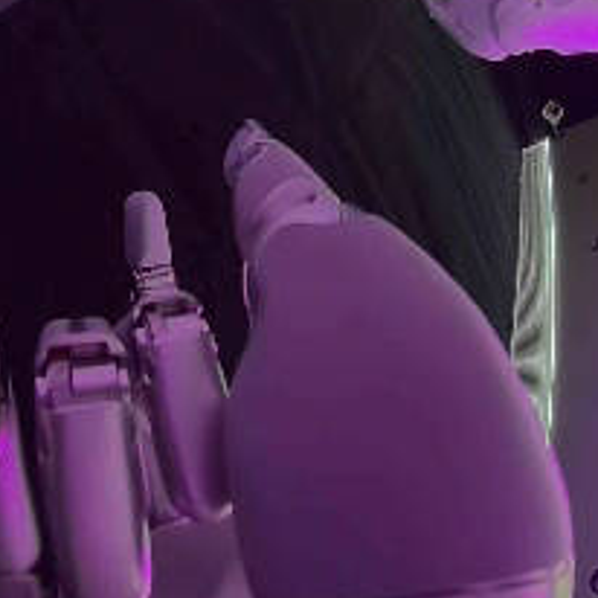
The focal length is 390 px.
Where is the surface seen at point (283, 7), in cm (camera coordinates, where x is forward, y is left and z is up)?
(86.7, 2.9, 57.7)

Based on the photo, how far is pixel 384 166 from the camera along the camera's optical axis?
1108 millimetres

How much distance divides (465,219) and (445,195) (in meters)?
0.20

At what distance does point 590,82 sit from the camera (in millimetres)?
2532

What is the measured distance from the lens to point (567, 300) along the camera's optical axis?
179.1cm

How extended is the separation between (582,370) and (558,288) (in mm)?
484

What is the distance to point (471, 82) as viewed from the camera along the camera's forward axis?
6.844 feet

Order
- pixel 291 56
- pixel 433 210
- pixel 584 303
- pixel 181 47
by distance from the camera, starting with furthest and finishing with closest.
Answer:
pixel 584 303 > pixel 433 210 > pixel 291 56 > pixel 181 47

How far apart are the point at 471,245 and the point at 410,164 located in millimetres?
514

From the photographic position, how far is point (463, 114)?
180.9cm

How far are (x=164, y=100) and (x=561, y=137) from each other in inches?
132.15

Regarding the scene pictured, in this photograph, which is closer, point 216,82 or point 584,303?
point 216,82

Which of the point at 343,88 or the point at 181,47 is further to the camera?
the point at 343,88

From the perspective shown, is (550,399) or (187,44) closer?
(187,44)

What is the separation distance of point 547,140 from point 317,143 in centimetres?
299.1

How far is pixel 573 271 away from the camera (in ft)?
6.18

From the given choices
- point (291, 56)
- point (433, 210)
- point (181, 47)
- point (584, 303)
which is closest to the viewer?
point (181, 47)

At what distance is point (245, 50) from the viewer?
2.450 feet

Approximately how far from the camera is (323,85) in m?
0.94

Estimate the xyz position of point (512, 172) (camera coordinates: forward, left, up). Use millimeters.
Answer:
(2532, -1528, 699)

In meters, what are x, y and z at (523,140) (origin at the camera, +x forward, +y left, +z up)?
(3.042, -1.986, 1.077)

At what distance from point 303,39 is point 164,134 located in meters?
0.51

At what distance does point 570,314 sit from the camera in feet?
5.65
